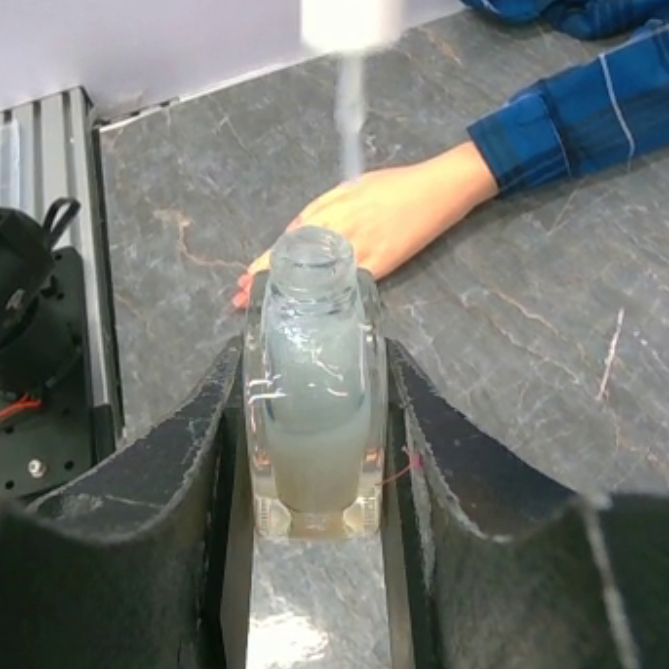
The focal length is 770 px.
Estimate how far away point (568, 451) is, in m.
0.441
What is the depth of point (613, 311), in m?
0.490
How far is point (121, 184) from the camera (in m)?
0.651
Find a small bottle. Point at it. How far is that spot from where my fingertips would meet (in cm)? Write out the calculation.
Where the fingertips would meet: at (320, 359), depth ≈ 14.9 cm
Small bottle: at (314, 354), depth ≈ 10.8 cm
Ahead = object depth - fingertip depth = 10.8 - 14.9 = -4.1 cm
Right of the fingertips ≈ 0.0 cm
Down from the fingertips ≈ -0.7 cm
Total distance = sqrt(ahead^2 + right^2 + down^2) = sqrt((-4.1)^2 + 0.0^2 + (-0.7)^2) = 4.2 cm
